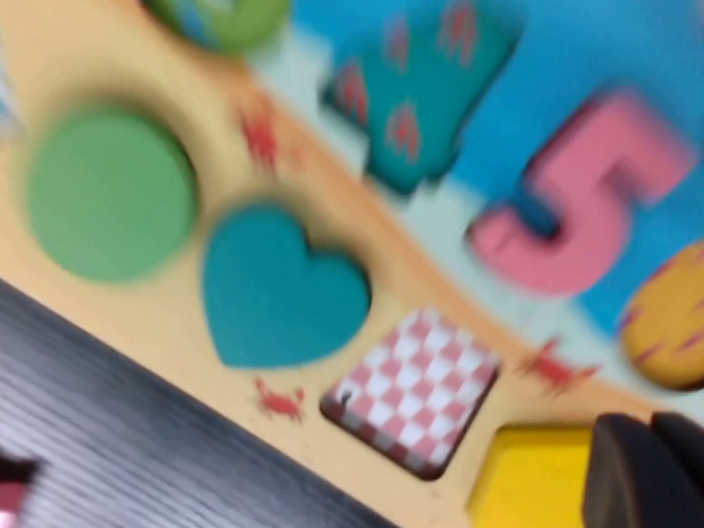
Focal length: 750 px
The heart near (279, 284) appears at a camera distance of 16.4 cm.
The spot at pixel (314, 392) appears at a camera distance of 17.7 cm.
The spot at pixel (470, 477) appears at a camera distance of 18.5 cm.
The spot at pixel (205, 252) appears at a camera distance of 16.2 cm.
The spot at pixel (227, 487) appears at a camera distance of 18.8 cm.
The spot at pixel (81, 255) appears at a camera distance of 16.2 cm.
